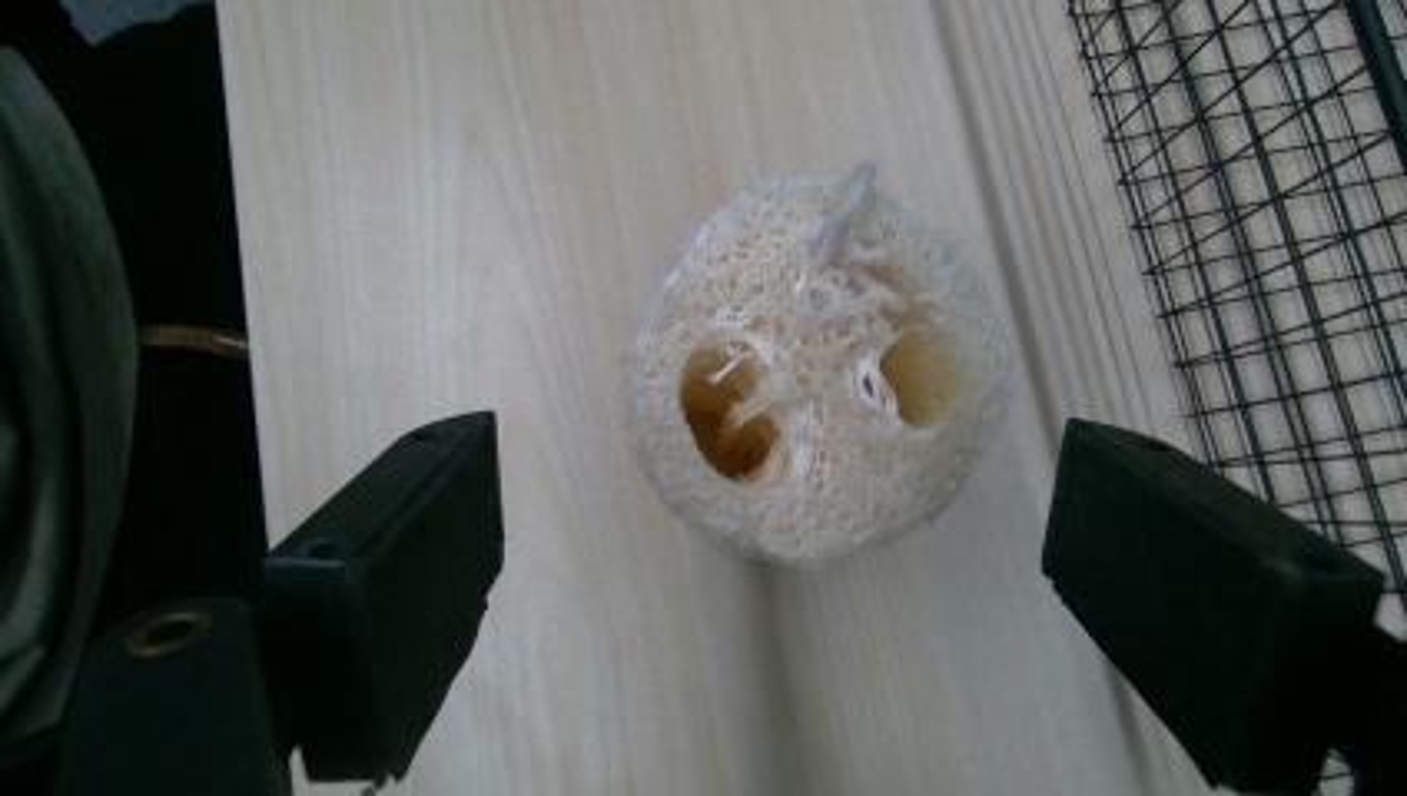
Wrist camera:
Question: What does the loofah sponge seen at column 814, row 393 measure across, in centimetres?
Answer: 5.9 centimetres

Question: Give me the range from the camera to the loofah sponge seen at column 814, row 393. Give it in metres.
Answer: 0.111 metres

